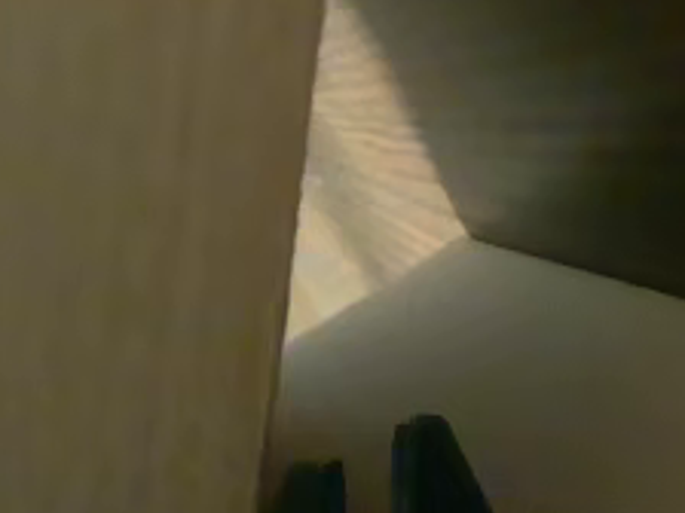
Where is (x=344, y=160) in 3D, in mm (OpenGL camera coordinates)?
(1, 39, -399)

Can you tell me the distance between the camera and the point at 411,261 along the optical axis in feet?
1.282

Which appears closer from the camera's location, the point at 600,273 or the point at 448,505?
the point at 448,505

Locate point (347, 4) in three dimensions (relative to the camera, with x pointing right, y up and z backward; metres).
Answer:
(0.001, 0.067, -0.261)

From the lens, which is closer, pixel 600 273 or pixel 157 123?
pixel 157 123

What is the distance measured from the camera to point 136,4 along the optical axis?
84 mm

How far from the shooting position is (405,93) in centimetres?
25.7

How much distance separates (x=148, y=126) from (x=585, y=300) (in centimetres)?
12.2

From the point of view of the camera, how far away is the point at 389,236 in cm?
40.2

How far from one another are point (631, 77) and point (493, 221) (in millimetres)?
108

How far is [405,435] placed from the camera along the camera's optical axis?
0.314ft

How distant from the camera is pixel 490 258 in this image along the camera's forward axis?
0.247m

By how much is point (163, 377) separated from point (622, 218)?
10.8cm

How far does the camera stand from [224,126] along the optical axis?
0.088m

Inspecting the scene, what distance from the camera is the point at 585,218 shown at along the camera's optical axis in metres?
0.192

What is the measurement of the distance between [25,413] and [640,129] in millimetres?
100

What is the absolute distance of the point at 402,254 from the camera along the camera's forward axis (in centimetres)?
39.6

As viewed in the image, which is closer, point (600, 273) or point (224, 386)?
point (224, 386)

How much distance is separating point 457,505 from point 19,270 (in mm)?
42

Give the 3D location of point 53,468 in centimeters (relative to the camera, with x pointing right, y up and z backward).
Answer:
(-2.6, -1.9, -9.0)
